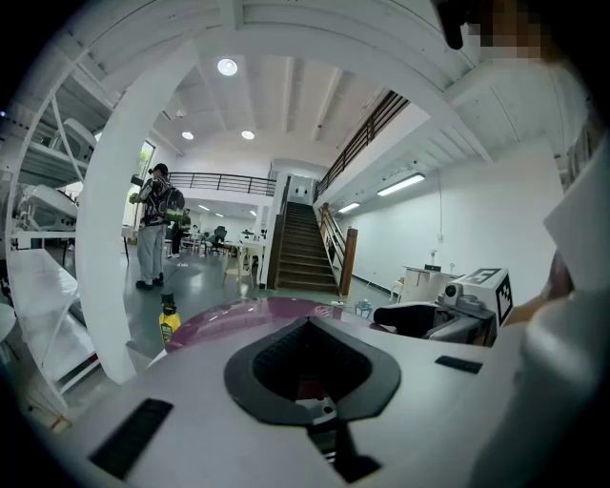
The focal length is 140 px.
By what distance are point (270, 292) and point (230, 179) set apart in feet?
19.568

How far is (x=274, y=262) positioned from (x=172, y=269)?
2.261 meters

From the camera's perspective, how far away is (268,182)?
20.704ft

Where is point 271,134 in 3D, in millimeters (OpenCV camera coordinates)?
(-1691, -5508, 6017)

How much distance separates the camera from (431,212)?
2.177 metres

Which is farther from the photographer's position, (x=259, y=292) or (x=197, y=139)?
(x=197, y=139)

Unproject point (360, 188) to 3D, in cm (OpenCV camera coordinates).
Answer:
(148.0, -153.8, 356.1)

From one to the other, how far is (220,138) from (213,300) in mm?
7775

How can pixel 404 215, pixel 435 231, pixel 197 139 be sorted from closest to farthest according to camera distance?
pixel 435 231, pixel 404 215, pixel 197 139

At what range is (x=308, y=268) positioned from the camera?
10.305 ft

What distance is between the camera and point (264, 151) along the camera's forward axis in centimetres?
613.7

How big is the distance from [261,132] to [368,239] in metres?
7.040

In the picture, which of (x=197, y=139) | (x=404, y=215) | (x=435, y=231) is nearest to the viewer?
(x=435, y=231)

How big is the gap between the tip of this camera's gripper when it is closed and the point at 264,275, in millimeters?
2437

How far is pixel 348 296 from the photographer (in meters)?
2.655

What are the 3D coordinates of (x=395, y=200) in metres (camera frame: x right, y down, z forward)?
(2.273, -1.145, 3.224)

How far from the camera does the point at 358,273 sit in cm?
448.3

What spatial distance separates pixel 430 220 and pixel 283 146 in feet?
22.689

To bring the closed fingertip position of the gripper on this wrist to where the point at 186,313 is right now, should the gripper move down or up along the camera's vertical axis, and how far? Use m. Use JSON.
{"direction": "down", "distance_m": 0.683}

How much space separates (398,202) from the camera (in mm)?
3092

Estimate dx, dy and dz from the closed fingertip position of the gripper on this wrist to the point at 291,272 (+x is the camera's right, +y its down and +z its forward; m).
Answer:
(-0.295, 0.486, 2.779)

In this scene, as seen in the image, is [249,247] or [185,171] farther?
[185,171]

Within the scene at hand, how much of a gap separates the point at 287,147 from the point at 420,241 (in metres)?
6.925

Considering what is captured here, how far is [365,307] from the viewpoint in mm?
536

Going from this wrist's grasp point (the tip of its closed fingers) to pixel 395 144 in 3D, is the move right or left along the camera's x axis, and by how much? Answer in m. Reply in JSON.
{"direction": "right", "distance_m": 1.225}

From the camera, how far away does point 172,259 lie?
3009 mm

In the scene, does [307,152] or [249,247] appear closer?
[249,247]
